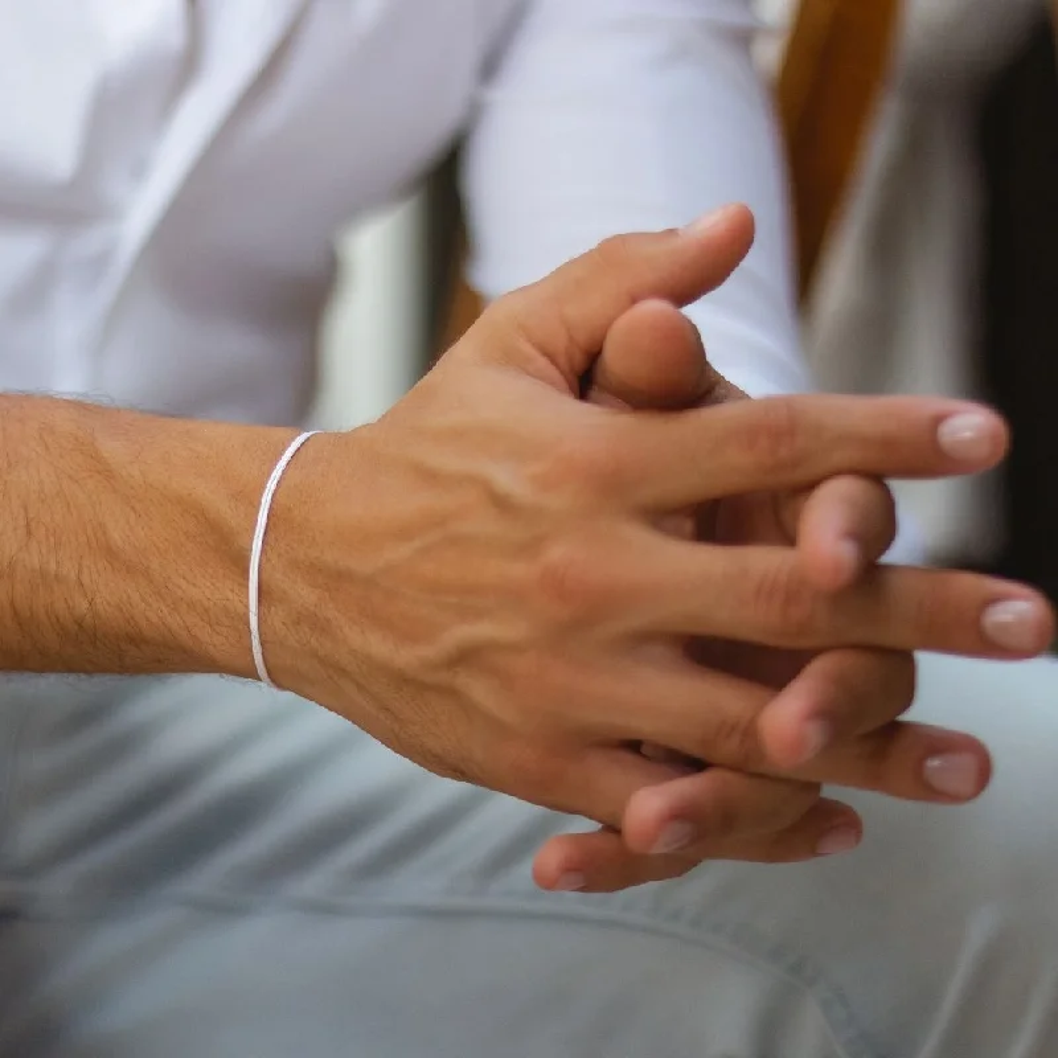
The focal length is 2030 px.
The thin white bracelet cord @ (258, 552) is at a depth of 51 cm.
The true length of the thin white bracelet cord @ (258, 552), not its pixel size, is 6 cm.
